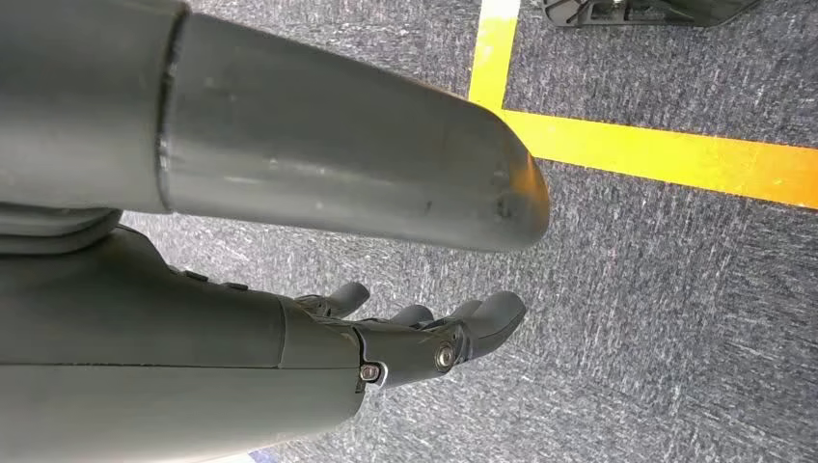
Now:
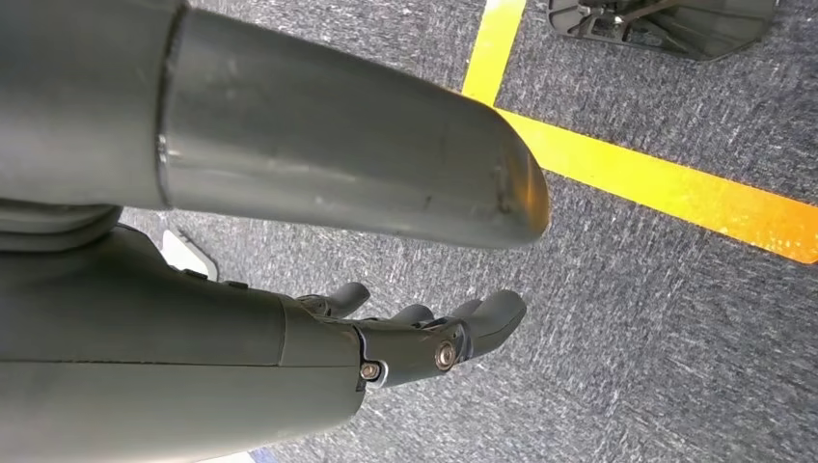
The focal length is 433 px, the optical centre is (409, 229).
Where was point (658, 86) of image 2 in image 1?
[668, 60]
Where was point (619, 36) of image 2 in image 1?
[620, 17]
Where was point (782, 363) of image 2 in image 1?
out of view
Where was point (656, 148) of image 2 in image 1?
[677, 122]
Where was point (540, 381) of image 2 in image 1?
[591, 386]
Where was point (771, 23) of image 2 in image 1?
out of view
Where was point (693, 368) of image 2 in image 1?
[759, 351]
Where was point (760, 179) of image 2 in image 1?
[797, 136]
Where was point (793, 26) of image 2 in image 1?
out of view
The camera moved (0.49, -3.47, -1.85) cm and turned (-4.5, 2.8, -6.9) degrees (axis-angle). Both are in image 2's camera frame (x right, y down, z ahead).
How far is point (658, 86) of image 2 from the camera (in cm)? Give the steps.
Match in image 1: (668, 60)
Lens distortion: small
Without the rotation = (668, 60) rotated by (4.5, -2.8, 6.9) degrees = (668, 57)
Shift in y = 57 - 86 = -29 px
Pixels from centre = 57 - 229 = -172 px
Depth = (focal length * move down - pixels from centre * move ahead) / shift = (433 * (-3.47) - (-172) * (-1.85)) / (-29) = (-1502.51 - 318.2) / (-29) = -1820.71 / (-29) = 62.8 cm
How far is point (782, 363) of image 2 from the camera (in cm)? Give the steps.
Match in image 1: out of view, so can't triangulate
Depth by eye ~ 57.2 cm
